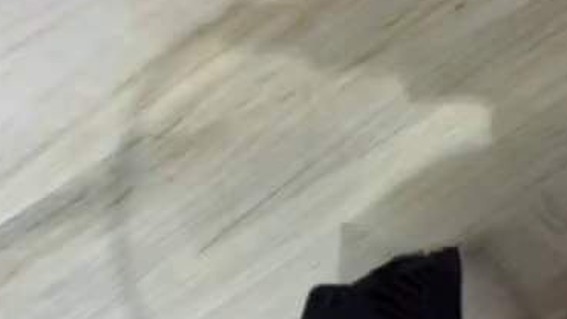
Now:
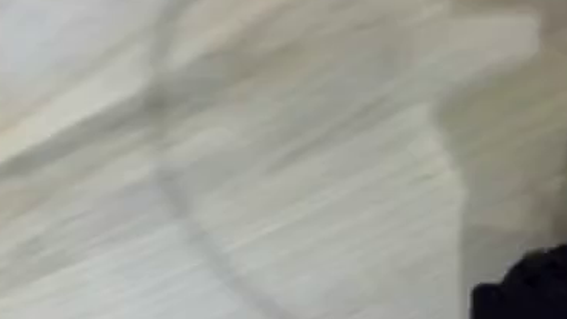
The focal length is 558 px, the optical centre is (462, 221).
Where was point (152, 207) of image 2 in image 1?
[84, 303]
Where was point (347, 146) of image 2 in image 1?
[281, 214]
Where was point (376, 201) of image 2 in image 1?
[316, 266]
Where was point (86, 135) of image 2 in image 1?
[11, 236]
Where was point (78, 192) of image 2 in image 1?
[4, 296]
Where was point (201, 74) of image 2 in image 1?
[128, 160]
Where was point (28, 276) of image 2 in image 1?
out of view
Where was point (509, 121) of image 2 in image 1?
[437, 171]
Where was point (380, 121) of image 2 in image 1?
[312, 186]
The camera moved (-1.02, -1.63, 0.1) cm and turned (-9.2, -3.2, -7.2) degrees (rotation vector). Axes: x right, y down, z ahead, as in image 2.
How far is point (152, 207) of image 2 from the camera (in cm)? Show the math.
In image 1: (84, 303)
Lens distortion: small
With the camera's turn undone = (84, 303) rotated by (9.2, 3.2, 7.2) degrees = (128, 168)
Disparity in y = 168 − 207 = -39 px
Pixels from centre = 168 − 221 = -53 px
Depth = (focal length × move down − pixels from centre × move ahead) ÷ disparity = (558 × (-1.63) − (-53) × 0.1) ÷ (-39) = (-909.54 − (-5.3)) ÷ (-39) = -904.24 ÷ (-39) = 23.2 cm
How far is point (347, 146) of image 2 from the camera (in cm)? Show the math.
In image 1: (281, 214)
Lens distortion: small
With the camera's turn undone = (281, 214) rotated by (9.2, 3.2, 7.2) degrees = (320, 104)
Disparity in y = 104 − 146 = -42 px
Pixels from centre = 104 − 221 = -117 px
Depth = (focal length × move down − pixels from centre × move ahead) ÷ disparity = (558 × (-1.63) − (-117) × 0.1) ÷ (-42) = (-909.54 − (-11.7)) ÷ (-42) = -897.84 ÷ (-42) = 21.4 cm
